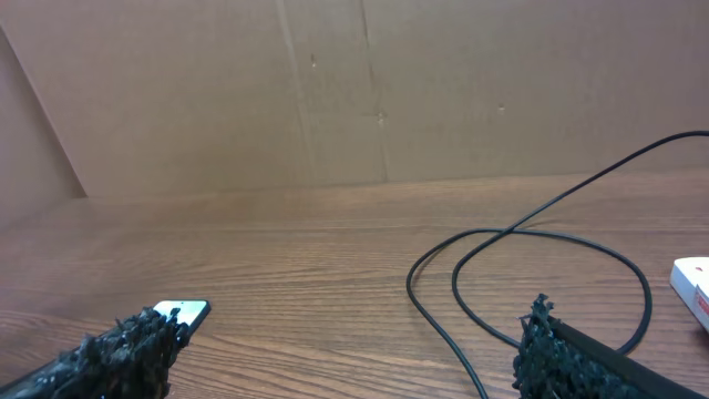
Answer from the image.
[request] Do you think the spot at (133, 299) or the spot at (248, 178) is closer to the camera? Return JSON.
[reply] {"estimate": "spot at (133, 299)"}
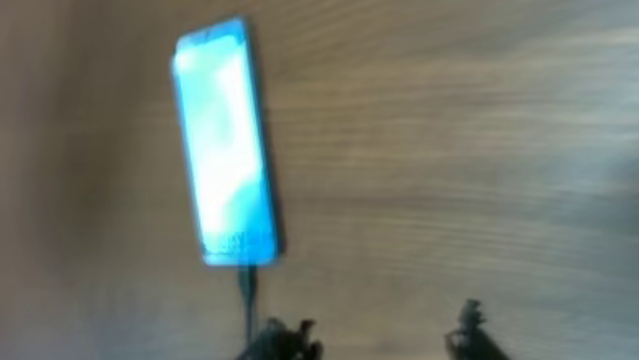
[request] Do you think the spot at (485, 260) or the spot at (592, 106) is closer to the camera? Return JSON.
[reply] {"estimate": "spot at (592, 106)"}
